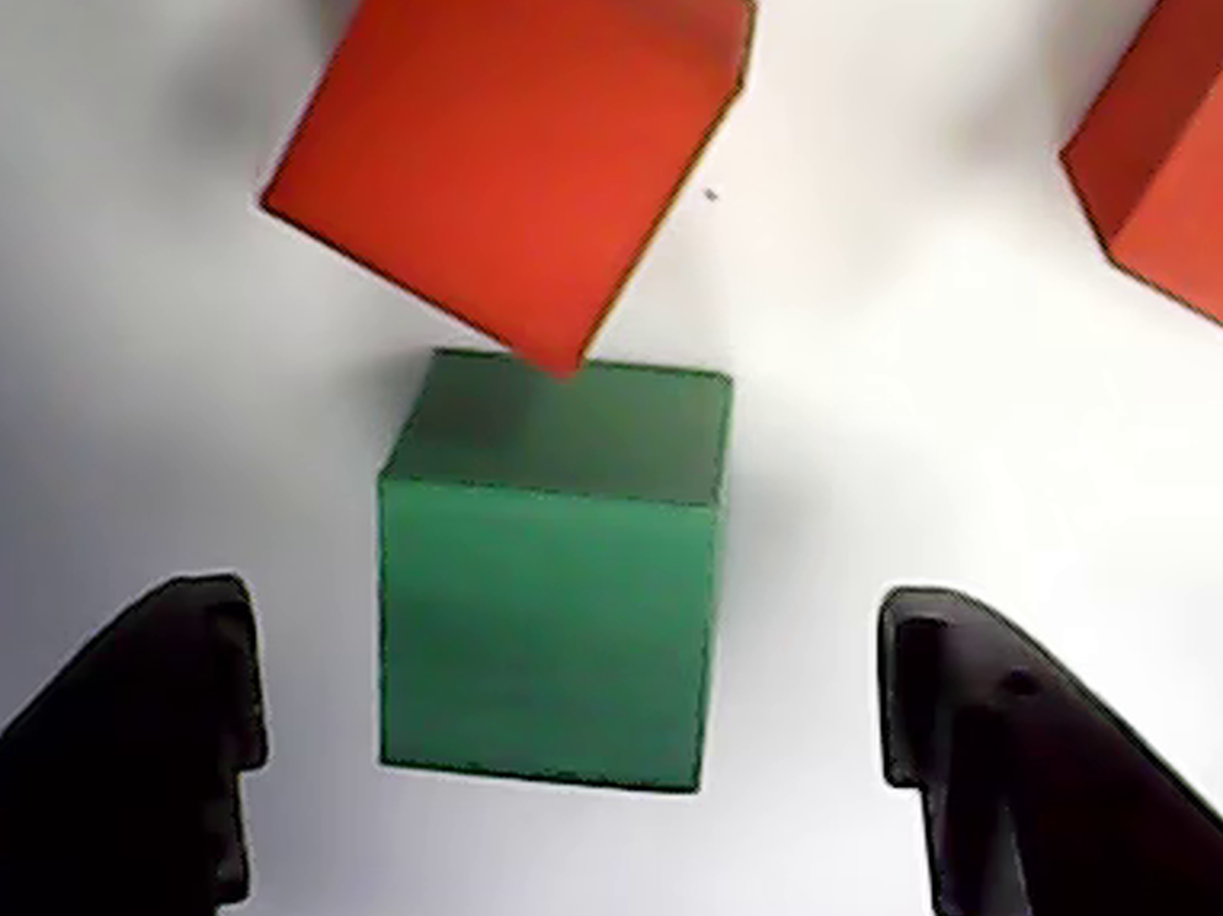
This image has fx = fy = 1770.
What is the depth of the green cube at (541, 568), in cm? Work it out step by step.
True size ≈ 2.0 cm
Endpoints: (379, 555), (717, 584)
Apparent size = √((717 − 379)² + (584 − 555)²) = 339 px
Depth = focal length × true size / apparent size = 1770 × 2.0 / 339 = 10.4 cm
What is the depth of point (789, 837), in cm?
13.3
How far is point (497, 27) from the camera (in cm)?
9.3
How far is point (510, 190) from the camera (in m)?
0.095
